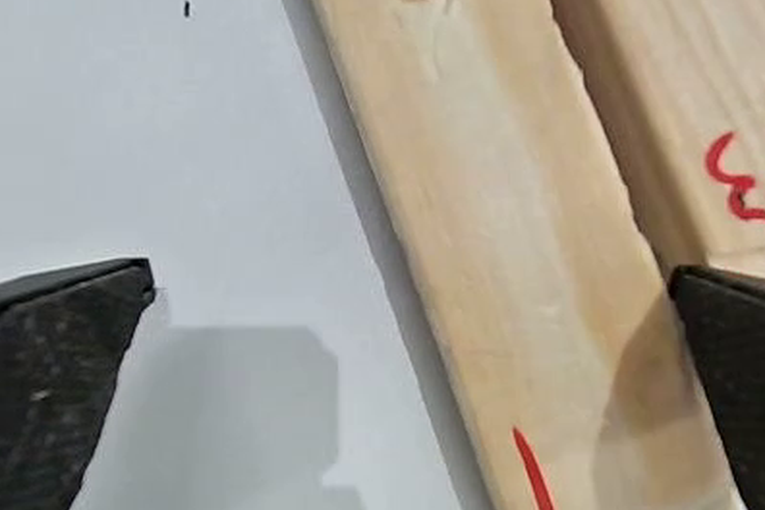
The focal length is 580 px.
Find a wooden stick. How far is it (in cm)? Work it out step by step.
Position in the image: (538, 277)
Edge pixels: (408, 250), (619, 174)
Span in pixels = √((619 − 408)² + (250 − 174)²) = 224 px
True span ≈ 4.0 cm
Depth = focal length × true span ÷ span in pixels = 580 × 4.0 ÷ 224 = 10.4 cm
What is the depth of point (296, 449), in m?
0.11
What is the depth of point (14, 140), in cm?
11.8
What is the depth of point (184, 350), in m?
0.11
